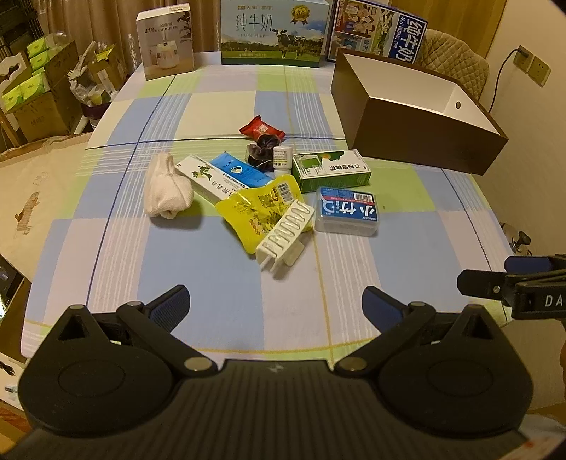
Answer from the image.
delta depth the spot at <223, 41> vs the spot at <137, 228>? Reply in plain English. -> It's 9.1 inches farther away.
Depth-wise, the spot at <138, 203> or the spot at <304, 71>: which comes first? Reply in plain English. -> The spot at <138, 203> is in front.
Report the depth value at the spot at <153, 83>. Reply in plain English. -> 21.5 inches.
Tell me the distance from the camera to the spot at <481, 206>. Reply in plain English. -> Roughly 15.9 inches.
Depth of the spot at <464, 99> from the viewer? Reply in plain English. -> Depth: 19.1 inches.
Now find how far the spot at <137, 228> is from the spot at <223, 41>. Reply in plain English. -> My estimate is 21.2 inches.
